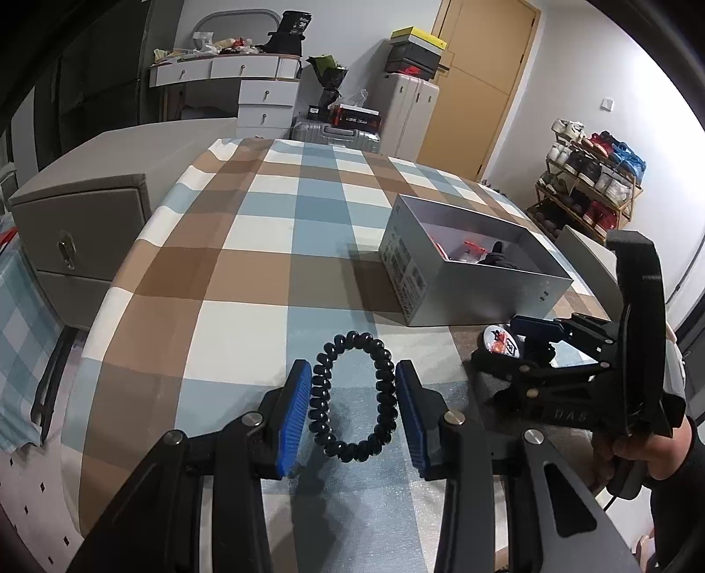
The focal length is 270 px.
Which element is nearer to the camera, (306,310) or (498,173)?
(306,310)

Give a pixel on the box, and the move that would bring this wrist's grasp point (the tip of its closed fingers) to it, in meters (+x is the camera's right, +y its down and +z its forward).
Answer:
(441, 282), offset (0.060, -0.047, 0.046)

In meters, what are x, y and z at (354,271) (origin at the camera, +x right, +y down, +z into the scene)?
(0.001, -0.026, 0.236)

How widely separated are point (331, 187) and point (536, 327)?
0.306 metres

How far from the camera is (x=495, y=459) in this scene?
0.061 meters

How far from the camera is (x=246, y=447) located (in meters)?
0.064

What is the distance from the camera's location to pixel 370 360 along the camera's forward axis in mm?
174

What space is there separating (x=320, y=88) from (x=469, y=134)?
1.322m

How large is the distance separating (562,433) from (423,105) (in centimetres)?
173.0

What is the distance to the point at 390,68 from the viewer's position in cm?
128.8

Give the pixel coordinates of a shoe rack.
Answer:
(591,176)

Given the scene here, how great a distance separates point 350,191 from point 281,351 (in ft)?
0.900

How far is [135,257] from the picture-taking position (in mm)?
178

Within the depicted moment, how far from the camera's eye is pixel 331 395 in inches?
5.96

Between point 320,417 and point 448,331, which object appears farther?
point 448,331

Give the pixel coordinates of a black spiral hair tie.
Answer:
(350, 399)

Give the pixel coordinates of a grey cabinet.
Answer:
(88, 221)

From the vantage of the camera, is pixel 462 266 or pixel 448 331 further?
pixel 448 331

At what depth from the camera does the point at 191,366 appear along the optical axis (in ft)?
0.456

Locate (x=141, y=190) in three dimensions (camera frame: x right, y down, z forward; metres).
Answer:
(-0.241, -0.126, 0.219)

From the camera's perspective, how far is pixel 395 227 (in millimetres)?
225
